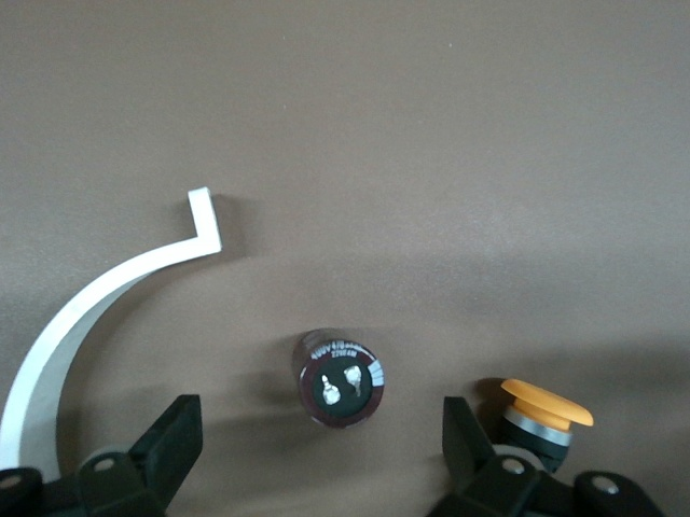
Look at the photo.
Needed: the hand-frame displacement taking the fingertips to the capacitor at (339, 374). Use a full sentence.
The fingertips will meet the capacitor at (339, 374) after a gripper-frame move of 7 mm to the right, 26 mm up and 20 mm back.
